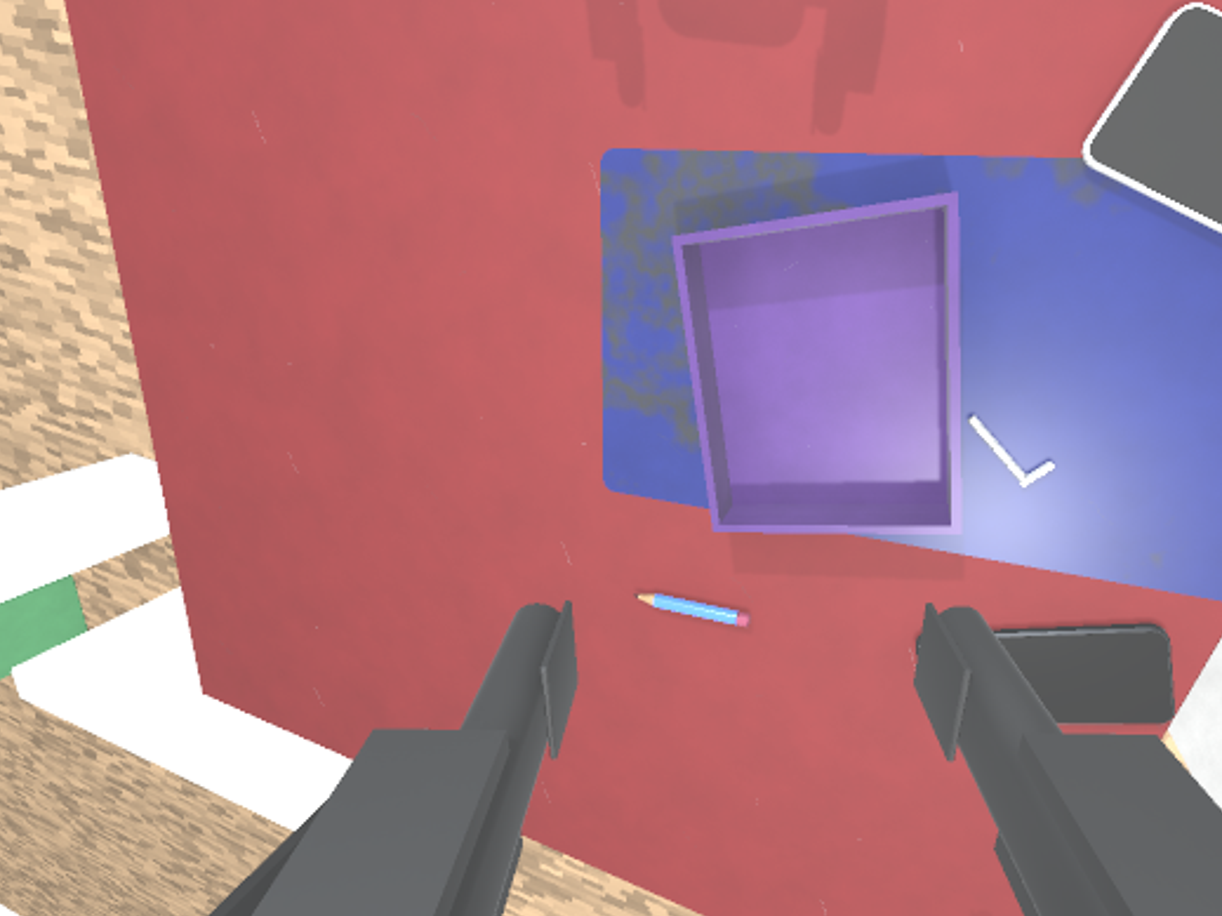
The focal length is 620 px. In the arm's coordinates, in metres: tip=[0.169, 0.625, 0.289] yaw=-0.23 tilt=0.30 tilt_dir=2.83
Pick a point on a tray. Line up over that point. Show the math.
Tray: at (829, 368)
Spot straight below the gripper: (848, 382)
Gap right in the picture ≈ -0.013 m
Gap up in the picture ≈ 0.009 m
Picture right, in the arm's axes = (cos(yaw), sin(yaw)) = (cos(-0.23), sin(-0.23)) = (0.974, -0.228)
Picture up, in the arm's axes = (-sin(yaw), cos(yaw)) = (0.228, 0.974)
Move = gap right × picture right + gap up × picture up = -0.013 × (0.974, -0.228) + 0.009 × (0.228, 0.974) = (-0.011, 0.012) m
New position = tip + move = (0.169, 0.625) + (-0.011, 0.012) = (0.158, 0.637) m
Distance to move = √((-0.011)² + 0.012²) = 0.016 m
Lined up already (within 0.02 m)? 0.016 < 0.02, so yes
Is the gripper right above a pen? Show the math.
Pen: at (698, 608)
Spot straight below the gripper: (848, 382)
Gap right in the picture ≈ -0.102 m
Gap up in the picture ≈ -0.189 m
Picture right, in the arm's axes = (cos(yaw), sin(yaw)) = (cos(-0.23), sin(-0.23)) = (0.974, -0.228)
Picture up, in the arm's axes = (-sin(yaw), cos(yaw)) = (0.228, 0.974)
Move = gap right × picture right + gap up × picture up = -0.102 × (0.974, -0.228) + (-0.189) × (0.228, 0.974) = (-0.142, -0.161) m
New position = tip + move = (0.169, 0.625) + (-0.142, -0.161) = (0.027, 0.464) m
Distance to move = √((-0.142)² + (-0.161)²) = 0.215 m
Lined up (within 0.02 m)? 0.215 ≥ 0.02, so no
